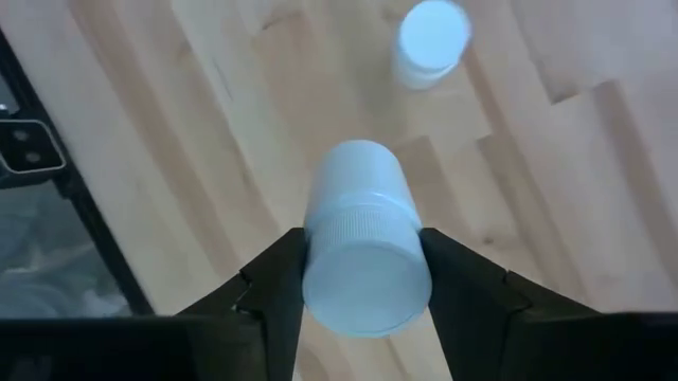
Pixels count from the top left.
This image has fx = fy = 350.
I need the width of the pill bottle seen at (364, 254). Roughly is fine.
3 cm.

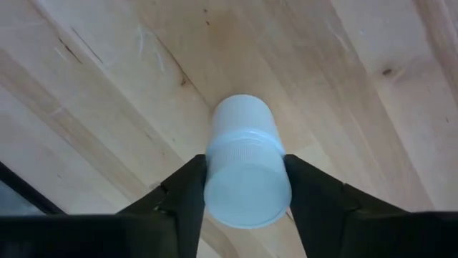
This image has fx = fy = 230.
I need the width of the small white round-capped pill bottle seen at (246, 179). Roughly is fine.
3 cm.

